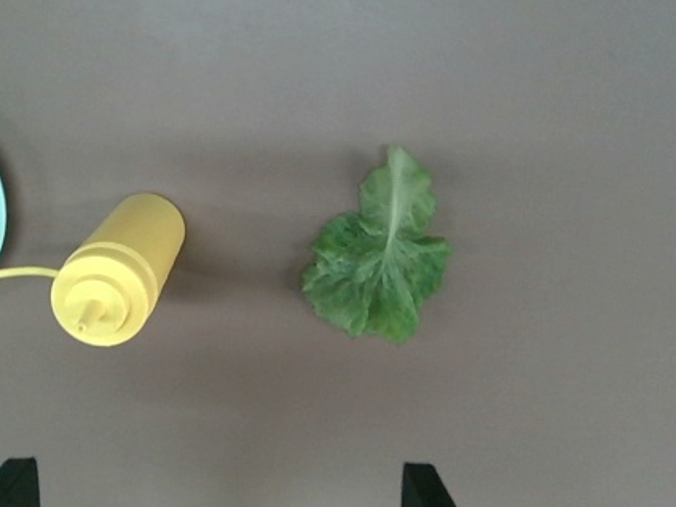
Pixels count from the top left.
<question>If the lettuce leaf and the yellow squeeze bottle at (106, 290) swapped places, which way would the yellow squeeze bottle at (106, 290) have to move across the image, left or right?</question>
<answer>right</answer>
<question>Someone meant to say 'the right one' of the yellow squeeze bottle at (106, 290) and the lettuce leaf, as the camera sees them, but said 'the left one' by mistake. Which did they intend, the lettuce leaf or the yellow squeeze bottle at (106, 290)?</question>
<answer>the lettuce leaf</answer>
